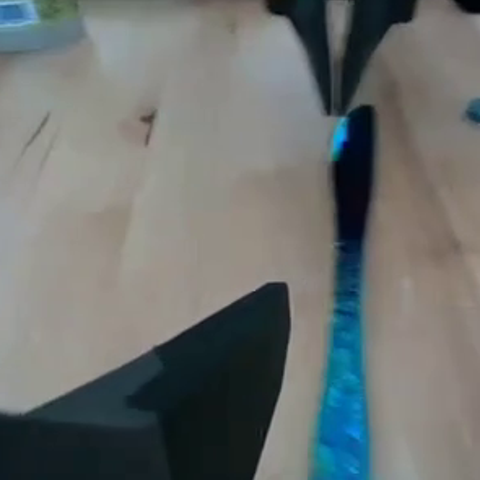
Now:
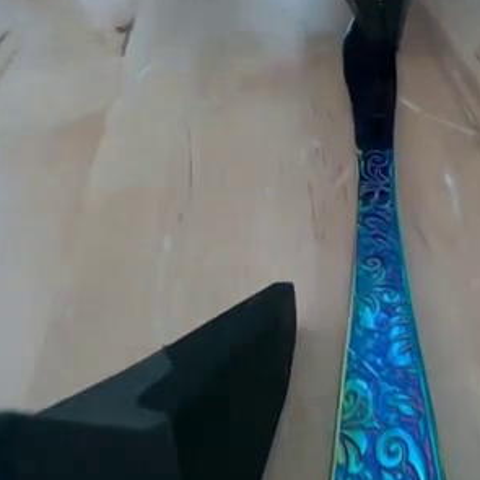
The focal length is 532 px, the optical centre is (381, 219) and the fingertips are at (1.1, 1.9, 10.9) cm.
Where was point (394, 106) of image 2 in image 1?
[367, 207]
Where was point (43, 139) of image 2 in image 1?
[81, 220]
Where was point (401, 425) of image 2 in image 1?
out of view
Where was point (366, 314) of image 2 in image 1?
[333, 393]
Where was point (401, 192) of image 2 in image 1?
[367, 292]
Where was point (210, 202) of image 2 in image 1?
[218, 292]
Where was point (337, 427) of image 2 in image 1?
out of view
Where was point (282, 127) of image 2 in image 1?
[277, 228]
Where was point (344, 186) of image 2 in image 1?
[322, 286]
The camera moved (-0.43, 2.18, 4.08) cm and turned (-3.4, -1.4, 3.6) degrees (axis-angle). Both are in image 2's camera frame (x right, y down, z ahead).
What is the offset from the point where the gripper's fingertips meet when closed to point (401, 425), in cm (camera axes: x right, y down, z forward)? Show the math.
Match in image 1: out of view, so can't triangulate
Estimated depth ≈ 9.3 cm
Right of the camera = (x - centre x) × depth / focal length = (401 - 381) × 9.3 / 532 = 0.3 cm
Down from the camera = (y - centre y) × depth / focal length = (425 - 219) × 9.3 / 532 = 3.6 cm
From the fingertips = (right, down, depth) - fingertips = (0.3, 3.6, 9.3) - (1.1, 1.9, 10.9) = (-0.8, 1.7, -1.6) cm
Is that point where the fingertips would close? maybe
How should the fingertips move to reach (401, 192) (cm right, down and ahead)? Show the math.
Match in image 1: (367, 292)
Lens distortion: small
Corrected for the turn = (367, 292) rotated by (3.4, 1.4, -3.6) degrees = (384, 260)
Parallax in y = 260 - 192 = 68 px
Pixels from centre = 260 - 219 = 41 px
Depth = (focal length × move down - pixels from centre × move ahead) / parallax = (532 × 2.18 - 41 × 4.08) / 68 = (1159.76 - 167.28) / 68 = 992.48 / 68 = 14.6 cm
Right of the camera = (x - centre x) × depth / focal length = (401 - 381) × 14.6 / 532 = 0.5 cm
Down from the camera = (y - centre y) × depth / focal length = (192 - 219) × 14.6 / 532 = -0.7 cm
From the fingertips = (right, down, depth) - fingertips = (0.5, -0.7, 14.6) - (1.1, 1.9, 10.9) = (-0.6, -2.6, 3.7) cm
Is that point where the fingertips would close? no
